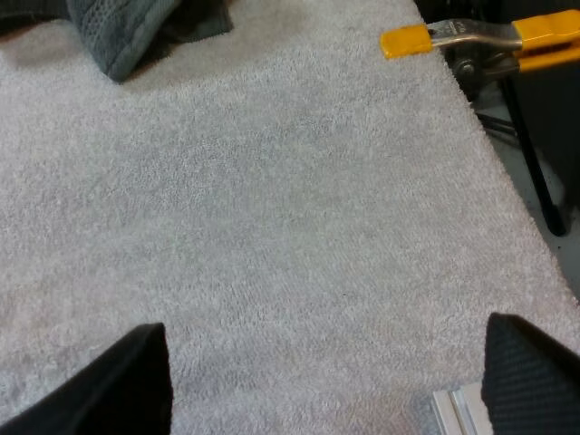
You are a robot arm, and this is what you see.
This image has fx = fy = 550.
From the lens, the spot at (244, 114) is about 403 mm away.
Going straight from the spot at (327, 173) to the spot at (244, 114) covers 87 mm.
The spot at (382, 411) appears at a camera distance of 270 mm.
